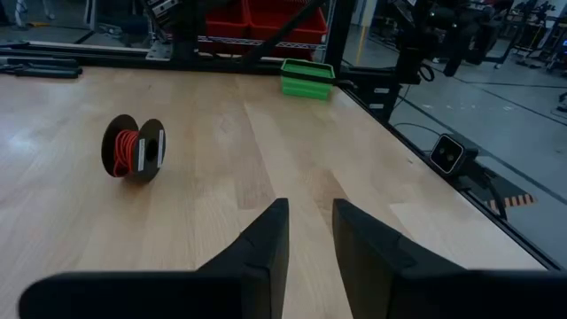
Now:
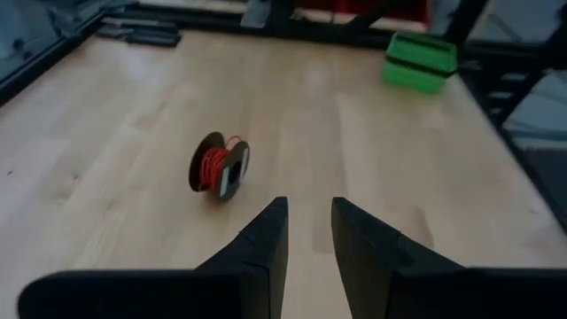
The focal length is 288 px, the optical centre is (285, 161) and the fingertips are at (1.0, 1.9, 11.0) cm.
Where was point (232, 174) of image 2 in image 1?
[148, 150]
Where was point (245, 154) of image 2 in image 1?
[161, 135]
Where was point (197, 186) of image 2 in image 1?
[111, 168]
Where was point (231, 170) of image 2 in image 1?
[148, 146]
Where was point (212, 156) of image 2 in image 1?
[125, 136]
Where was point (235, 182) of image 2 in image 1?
[153, 160]
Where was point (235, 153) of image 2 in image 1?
[149, 129]
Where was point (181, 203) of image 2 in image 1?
[93, 193]
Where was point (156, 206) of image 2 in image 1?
[62, 198]
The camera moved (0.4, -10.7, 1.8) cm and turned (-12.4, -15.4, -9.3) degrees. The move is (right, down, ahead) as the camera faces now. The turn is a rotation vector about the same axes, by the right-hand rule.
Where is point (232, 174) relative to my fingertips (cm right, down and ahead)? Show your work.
Same point in image 1: (148, 150)
Lens distortion: small
With the camera's turn undone = (148, 150) rotated by (12.4, 15.4, 9.3) degrees = (239, 74)
Parallax in y = 74 - 174 = -100 px
Pixels from centre = 74 - 161 = -87 px
Depth = (focal length * move down - pixels from centre * move ahead) / parallax = (288 * (-10.7) - (-87) * 1.8) / (-100) = (-3081.6 - (-156.6)) / (-100) = -2925 / (-100) = 29.2 cm
Right of the camera = (x - centre x) * depth / focal length = (232 - 285) * 29.2 / 288 = -5.4 cm
Down from the camera = (y - centre y) * depth / focal length = (174 - 161) * 29.2 / 288 = 1.3 cm
Offset = (right, down, depth) - fingertips = (-5.4, 1.3, 29.2) - (1.0, 1.9, 11.0) = (-6.4, -0.6, 18.2) cm
Would the fingertips close on that exact spot? no
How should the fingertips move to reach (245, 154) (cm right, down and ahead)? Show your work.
Same point in image 1: (161, 135)
Lens distortion: small
With the camera's turn undone = (161, 135) rotated by (12.4, 15.4, 9.3) degrees = (252, 61)
Parallax in y = 61 - 154 = -93 px
Pixels from centre = 61 - 161 = -100 px
Depth = (focal length * move down - pixels from centre * move ahead) / parallax = (288 * (-10.7) - (-100) * 1.8) / (-93) = (-3081.6 - (-180)) / (-93) = -2901.6 / (-93) = 31.2 cm
Right of the camera = (x - centre x) * depth / focal length = (245 - 285) * 31.2 / 288 = -4.3 cm
Down from the camera = (y - centre y) * depth / focal length = (154 - 161) * 31.2 / 288 = -0.8 cm
Offset = (right, down, depth) - fingertips = (-4.3, -0.8, 31.2) - (1.0, 1.9, 11.0) = (-5.3, -2.7, 20.2) cm
Would the fingertips close on that exact spot? no
